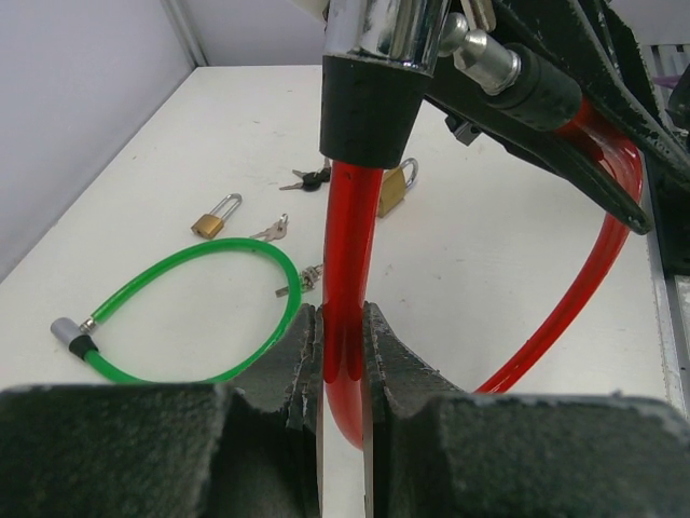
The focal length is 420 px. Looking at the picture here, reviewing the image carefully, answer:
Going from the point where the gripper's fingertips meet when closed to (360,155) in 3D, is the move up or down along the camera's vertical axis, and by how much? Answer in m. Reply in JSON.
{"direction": "up", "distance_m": 0.042}

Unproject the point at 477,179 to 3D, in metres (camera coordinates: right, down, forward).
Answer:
(0.151, -0.096, 0.486)

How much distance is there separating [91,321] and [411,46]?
0.461 m

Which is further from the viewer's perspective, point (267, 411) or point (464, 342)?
point (464, 342)

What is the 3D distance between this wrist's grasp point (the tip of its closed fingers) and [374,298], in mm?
263

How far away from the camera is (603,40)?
0.460 feet

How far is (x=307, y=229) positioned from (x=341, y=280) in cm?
37.1

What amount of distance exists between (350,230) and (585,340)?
0.323 m

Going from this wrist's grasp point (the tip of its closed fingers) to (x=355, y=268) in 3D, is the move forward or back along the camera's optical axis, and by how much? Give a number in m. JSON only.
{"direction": "back", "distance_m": 0.036}

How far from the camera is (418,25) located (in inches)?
3.26

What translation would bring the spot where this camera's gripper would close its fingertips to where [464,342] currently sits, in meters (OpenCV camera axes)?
(0.103, 0.051, 0.218)

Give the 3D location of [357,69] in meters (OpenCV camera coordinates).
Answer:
(0.002, -0.039, 0.085)

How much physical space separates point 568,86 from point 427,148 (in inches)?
17.14

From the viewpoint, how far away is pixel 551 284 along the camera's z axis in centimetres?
38.7

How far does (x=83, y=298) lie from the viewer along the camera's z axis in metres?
0.475

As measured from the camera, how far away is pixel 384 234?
0.458 metres

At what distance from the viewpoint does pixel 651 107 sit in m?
0.144

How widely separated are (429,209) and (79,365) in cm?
39.7

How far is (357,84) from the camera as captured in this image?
87mm

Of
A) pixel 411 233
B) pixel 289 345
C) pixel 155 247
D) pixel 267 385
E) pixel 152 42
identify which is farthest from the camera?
pixel 152 42

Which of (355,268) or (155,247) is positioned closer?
(355,268)

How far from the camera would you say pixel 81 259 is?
0.515m

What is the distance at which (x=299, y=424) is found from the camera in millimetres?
79

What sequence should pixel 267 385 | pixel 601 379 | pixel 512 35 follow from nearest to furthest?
pixel 267 385 → pixel 512 35 → pixel 601 379

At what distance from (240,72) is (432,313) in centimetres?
58.6

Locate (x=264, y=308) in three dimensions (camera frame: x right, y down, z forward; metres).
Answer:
(-0.081, 0.045, 0.425)

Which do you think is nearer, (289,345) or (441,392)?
(441,392)
